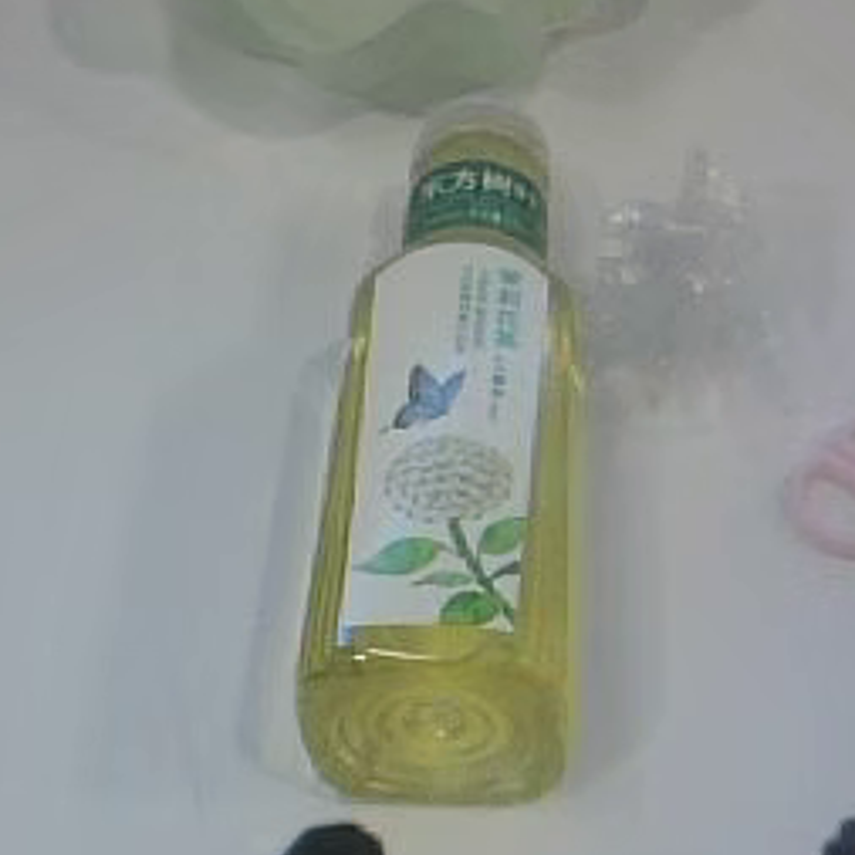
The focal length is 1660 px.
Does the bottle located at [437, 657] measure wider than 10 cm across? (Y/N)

N

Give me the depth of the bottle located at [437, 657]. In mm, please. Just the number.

346

